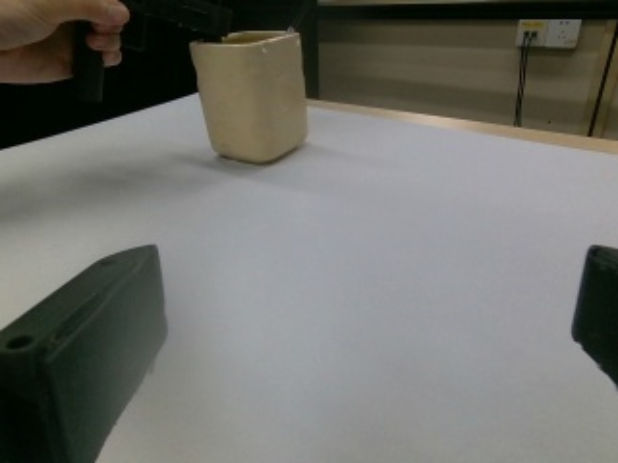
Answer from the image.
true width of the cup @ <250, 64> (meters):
0.096
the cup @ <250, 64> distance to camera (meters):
0.349
